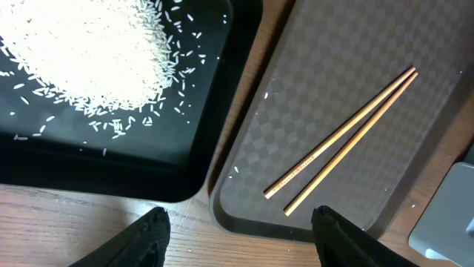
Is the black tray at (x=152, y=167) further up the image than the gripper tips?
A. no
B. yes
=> B
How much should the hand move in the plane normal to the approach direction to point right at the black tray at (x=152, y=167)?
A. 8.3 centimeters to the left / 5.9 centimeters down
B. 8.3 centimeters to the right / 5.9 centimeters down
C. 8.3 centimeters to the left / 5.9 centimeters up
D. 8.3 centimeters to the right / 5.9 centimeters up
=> A
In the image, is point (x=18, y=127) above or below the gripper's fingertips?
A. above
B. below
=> A
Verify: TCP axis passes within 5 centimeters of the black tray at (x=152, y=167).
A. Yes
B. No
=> B
